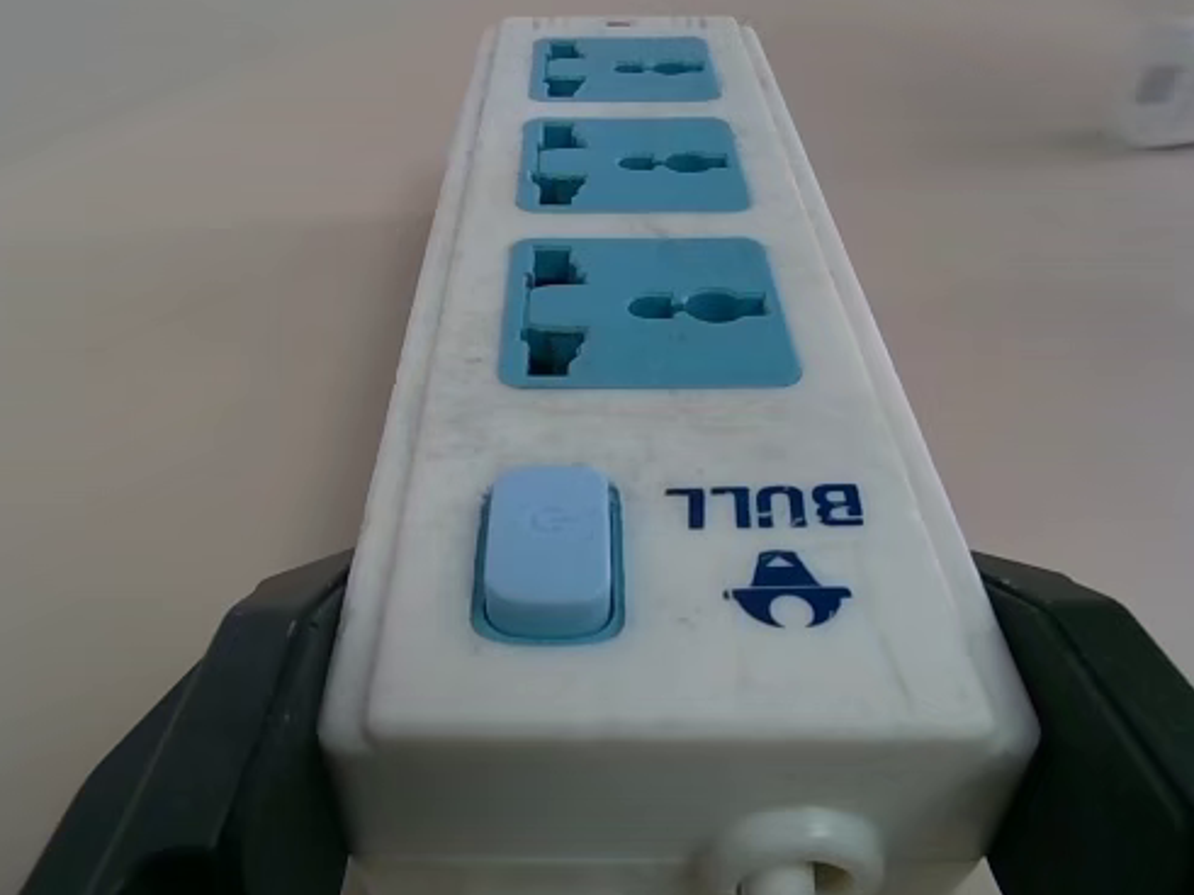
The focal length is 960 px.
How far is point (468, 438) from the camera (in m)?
0.097
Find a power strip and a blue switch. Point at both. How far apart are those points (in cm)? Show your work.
Power strip: pixel (674, 653), depth ≈ 7.6 cm
Blue switch: pixel (548, 580), depth ≈ 7.9 cm
Gap across the image ≈ 1.2 cm
Depth gap = 7.9 - 7.6 = 0.3 cm
Distance = √(gap across the image² + depth gap²) = √(1.2² + 0.3²) = 1.2 cm
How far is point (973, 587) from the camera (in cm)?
8.0
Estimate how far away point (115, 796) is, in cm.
6.3
